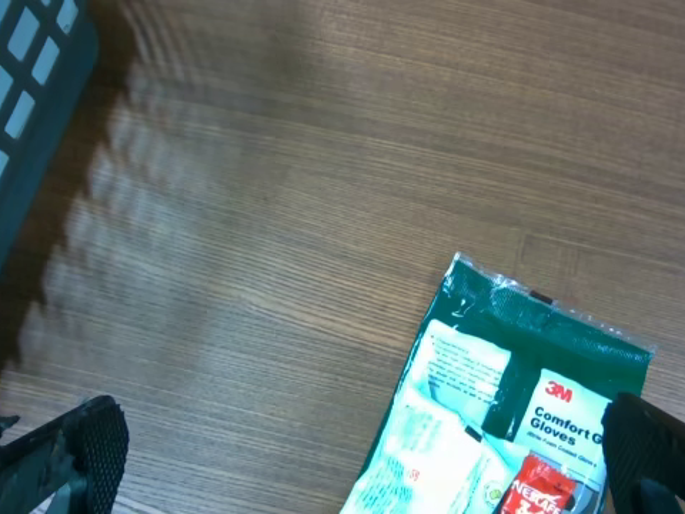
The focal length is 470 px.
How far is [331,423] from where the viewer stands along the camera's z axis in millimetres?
276

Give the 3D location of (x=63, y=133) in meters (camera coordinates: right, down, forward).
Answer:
(-0.189, -0.084, 0.323)

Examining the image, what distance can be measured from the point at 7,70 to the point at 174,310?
155 millimetres

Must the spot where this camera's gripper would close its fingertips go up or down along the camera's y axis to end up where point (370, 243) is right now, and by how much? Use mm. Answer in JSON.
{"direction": "up", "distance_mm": 43}

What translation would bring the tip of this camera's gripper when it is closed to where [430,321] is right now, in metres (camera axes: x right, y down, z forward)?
(0.049, 0.006, 0.186)

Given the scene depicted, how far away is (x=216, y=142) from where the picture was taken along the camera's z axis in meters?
0.32

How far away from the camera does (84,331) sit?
0.29 m

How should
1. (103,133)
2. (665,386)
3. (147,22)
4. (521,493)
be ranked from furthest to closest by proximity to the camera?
(147,22) → (103,133) → (665,386) → (521,493)

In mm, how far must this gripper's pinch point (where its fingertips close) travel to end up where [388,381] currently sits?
192

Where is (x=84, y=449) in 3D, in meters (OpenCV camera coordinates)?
(-0.046, 0.034, 0.085)

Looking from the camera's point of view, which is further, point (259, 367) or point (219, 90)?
point (219, 90)

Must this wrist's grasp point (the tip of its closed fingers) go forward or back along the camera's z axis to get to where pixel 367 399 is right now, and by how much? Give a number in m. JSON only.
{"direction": "forward", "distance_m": 0.183}

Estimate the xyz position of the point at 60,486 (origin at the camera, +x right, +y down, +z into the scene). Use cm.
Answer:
(-4.7, 3.9, 8.0)

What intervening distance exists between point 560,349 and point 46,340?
0.31 metres

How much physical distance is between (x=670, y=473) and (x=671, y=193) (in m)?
0.30

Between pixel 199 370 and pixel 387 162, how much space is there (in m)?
0.18

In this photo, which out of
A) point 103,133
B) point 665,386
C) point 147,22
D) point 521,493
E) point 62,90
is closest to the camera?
point 521,493

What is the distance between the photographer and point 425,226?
30.4cm

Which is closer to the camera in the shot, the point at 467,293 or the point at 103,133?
the point at 467,293

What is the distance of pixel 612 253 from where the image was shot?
0.975 feet

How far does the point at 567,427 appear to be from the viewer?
0.26 m

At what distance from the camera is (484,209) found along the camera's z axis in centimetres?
30.6

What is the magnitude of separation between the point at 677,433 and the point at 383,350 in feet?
0.71

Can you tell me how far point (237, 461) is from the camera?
0.27 meters

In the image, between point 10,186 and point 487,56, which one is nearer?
point 10,186

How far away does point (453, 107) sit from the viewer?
1.067 ft

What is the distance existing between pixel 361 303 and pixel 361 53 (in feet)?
0.60
